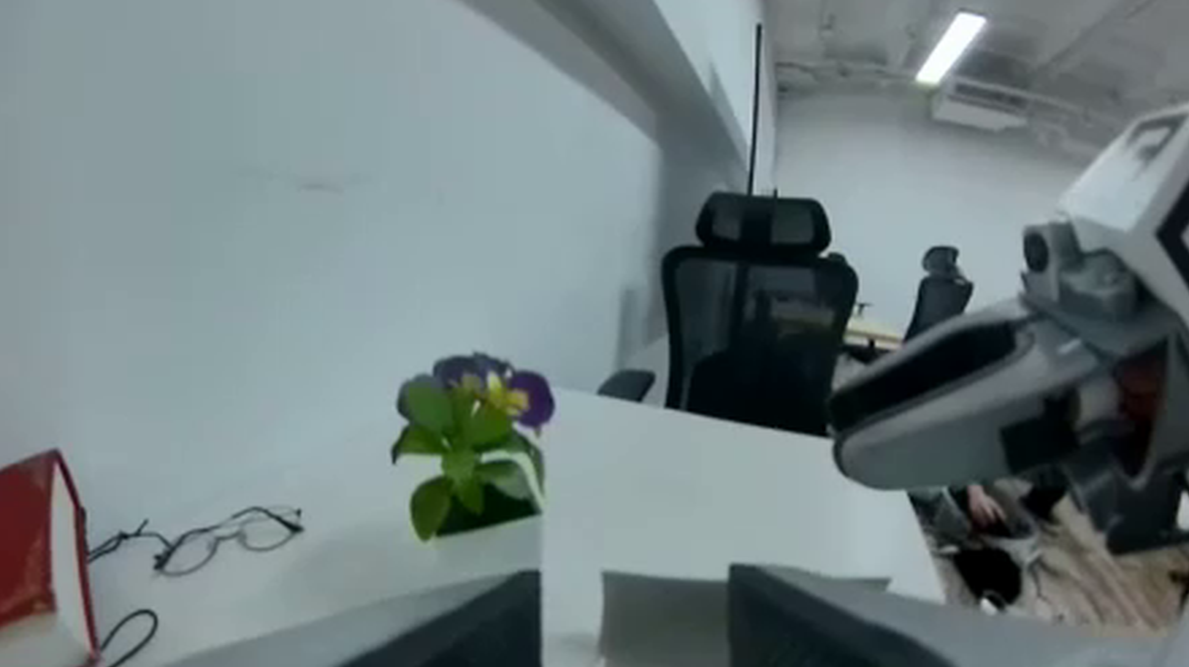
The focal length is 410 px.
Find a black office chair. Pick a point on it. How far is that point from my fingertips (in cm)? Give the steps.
Where the fingertips would meet: at (644, 562), depth: about 11.0 cm
Black office chair: at (765, 332), depth: about 99.0 cm
Forward = object depth - fingertip depth = 99.0 - 11.0 = 88.0 cm
Right of the fingertips: about 36.7 cm
Down from the fingertips: about -16.0 cm
Distance = sqrt(forward^2 + right^2 + down^2) = sqrt(88.0^2 + 36.7^2 + (-16.0)^2) = 96.7 cm
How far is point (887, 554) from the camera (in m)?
0.284
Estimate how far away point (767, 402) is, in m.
1.003
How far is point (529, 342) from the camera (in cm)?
72.6
